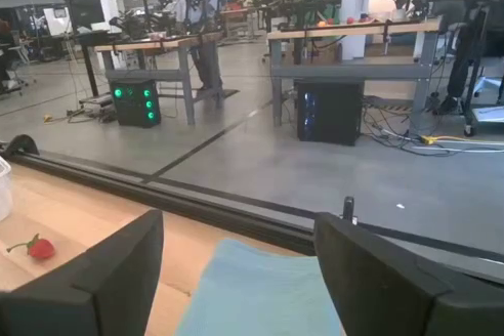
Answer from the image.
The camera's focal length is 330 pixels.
<question>my fingertips and the red toy strawberry @ [40, 248], less than 5.3 in apart? Write 1 for yes and 0 for no.</question>
<answer>0</answer>
